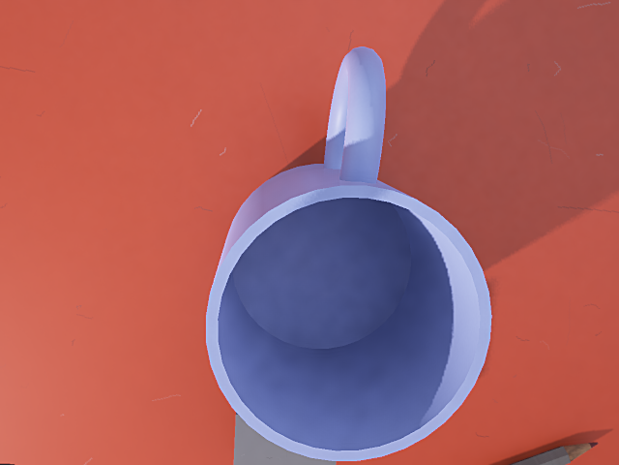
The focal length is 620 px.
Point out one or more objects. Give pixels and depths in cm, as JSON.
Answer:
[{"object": "mug", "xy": [346, 297], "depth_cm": 23.4}]

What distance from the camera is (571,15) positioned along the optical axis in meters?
0.226

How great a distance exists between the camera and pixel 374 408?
184mm

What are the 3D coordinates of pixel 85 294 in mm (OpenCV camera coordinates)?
(-84, 23, 230)

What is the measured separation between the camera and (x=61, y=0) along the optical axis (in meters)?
0.212

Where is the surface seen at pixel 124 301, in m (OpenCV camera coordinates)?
(-0.070, 0.026, 0.232)

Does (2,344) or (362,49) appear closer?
(362,49)

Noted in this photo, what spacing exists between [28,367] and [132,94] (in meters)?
0.110

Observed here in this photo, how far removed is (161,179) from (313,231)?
59 millimetres

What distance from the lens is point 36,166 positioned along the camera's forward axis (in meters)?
0.221

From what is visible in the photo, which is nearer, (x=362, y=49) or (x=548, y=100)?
(x=362, y=49)

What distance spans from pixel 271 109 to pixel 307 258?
0.182ft

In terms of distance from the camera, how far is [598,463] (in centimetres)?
25.9

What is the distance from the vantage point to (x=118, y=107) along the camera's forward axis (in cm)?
21.9

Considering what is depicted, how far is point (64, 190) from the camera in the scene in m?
0.223

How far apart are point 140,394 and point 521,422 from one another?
0.153 metres

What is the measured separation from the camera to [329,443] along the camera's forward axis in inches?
6.56
